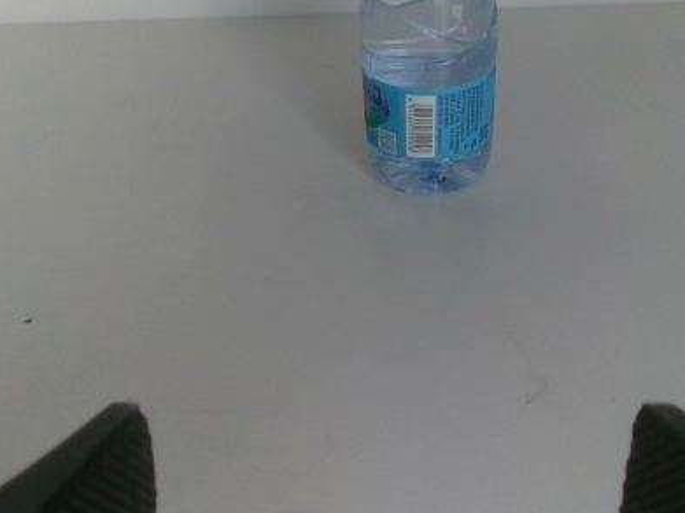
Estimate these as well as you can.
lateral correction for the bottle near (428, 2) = right
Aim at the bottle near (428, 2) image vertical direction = up
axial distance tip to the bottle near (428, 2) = 0.271 metres
